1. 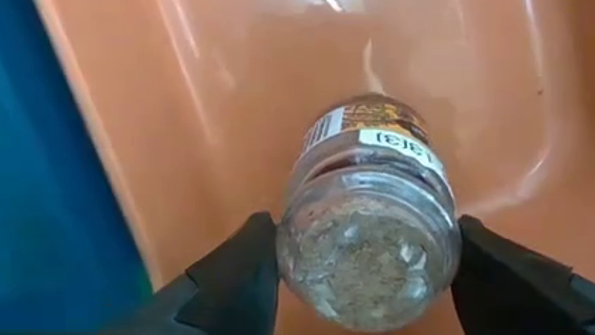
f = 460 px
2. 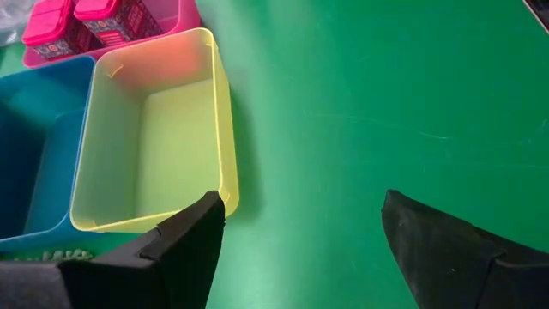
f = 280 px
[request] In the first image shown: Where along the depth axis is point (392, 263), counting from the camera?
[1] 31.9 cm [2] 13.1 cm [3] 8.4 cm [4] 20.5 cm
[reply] 3
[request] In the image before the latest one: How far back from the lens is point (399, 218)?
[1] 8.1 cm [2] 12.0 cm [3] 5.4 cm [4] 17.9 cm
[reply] 1
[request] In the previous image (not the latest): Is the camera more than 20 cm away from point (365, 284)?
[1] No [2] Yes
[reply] 1
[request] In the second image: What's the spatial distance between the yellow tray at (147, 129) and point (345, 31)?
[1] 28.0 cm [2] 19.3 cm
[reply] 1
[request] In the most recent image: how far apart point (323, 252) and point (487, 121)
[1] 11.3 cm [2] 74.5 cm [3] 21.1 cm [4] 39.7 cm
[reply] 3
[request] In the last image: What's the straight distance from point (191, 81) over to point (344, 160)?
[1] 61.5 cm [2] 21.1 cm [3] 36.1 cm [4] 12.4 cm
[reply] 2
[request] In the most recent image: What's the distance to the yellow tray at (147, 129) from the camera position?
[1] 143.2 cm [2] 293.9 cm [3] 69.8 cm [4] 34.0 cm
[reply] 4
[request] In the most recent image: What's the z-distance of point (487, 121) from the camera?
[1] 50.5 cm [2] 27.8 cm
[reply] 2
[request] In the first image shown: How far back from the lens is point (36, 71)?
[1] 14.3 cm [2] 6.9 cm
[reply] 1
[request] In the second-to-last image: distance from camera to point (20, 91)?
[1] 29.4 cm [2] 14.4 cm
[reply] 2
